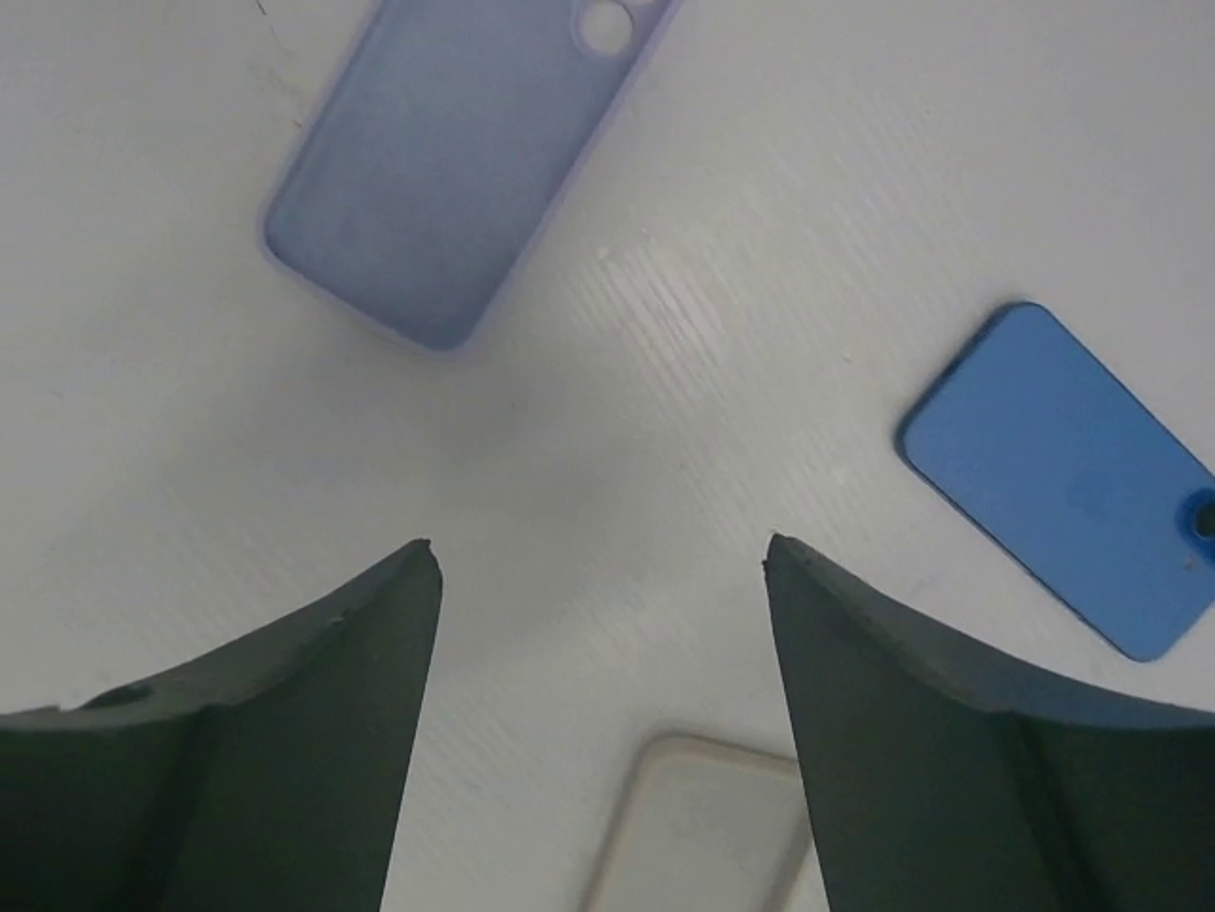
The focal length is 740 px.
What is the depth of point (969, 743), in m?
0.068
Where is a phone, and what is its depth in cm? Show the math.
Pixel: (1028, 432)
Edges: (1014, 557), (1145, 411)
Span in the image = √((1145 − 1014)² + (557 − 411)²) = 196 px
Physical span ≈ 7.0 cm
Distance from the camera = focal length × physical span ÷ span in the image = 740 × 7.0 ÷ 196 = 26.4 cm
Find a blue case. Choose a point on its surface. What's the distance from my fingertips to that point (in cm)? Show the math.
Where the fingertips would meet: pixel (602, 553), depth ≈ 14.9 cm
Blue case: pixel (466, 105), depth ≈ 22.8 cm
Forward = object depth − fingertip depth = 22.8 − 14.9 = 7.9 cm
Right of the fingertips ≈ -4.3 cm
Down from the fingertips ≈ -12.9 cm
Distance = √(forward² + right² + down²) = √(7.9² + (-4.3)² + (-12.9)²) = 15.7 cm
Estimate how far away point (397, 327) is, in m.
0.238
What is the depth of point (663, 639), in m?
0.272
